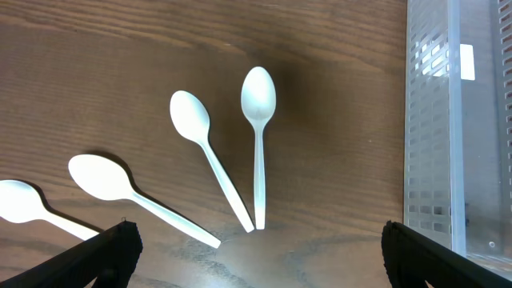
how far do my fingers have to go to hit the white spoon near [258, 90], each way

0.1 cm to the right, 0.1 cm up and 20.5 cm forward.

